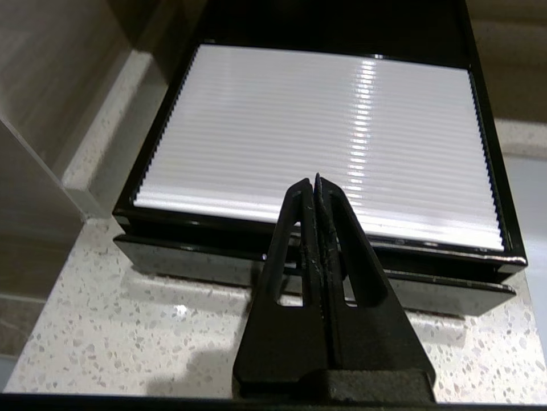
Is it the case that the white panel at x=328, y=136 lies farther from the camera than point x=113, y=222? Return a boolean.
False

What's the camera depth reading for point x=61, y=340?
Around 23 cm.

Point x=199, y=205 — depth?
Around 20 cm.

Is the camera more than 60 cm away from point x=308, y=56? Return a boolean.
False

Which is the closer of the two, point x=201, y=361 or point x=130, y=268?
Point x=201, y=361.

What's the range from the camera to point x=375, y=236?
Around 19 cm.

